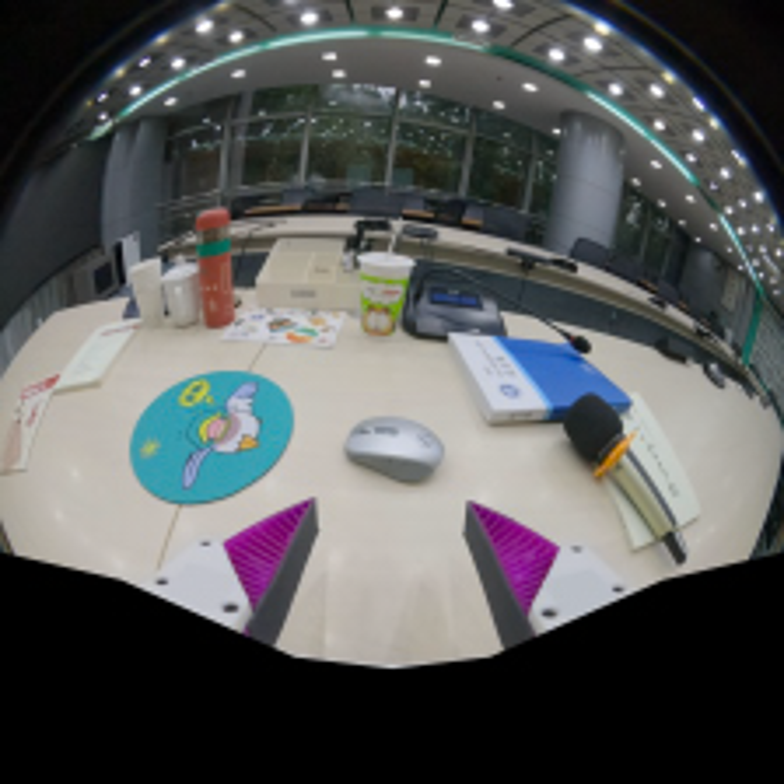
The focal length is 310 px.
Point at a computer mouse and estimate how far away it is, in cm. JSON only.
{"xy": [397, 446], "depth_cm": 28.8}
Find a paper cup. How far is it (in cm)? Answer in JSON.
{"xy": [383, 292], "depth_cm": 45.6}
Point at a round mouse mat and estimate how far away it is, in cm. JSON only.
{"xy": [211, 435], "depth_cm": 30.1}
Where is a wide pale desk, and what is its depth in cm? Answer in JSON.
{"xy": [421, 526], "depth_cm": 25.6}
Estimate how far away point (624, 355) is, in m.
0.666
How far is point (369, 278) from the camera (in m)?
0.447
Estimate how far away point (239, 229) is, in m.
1.548
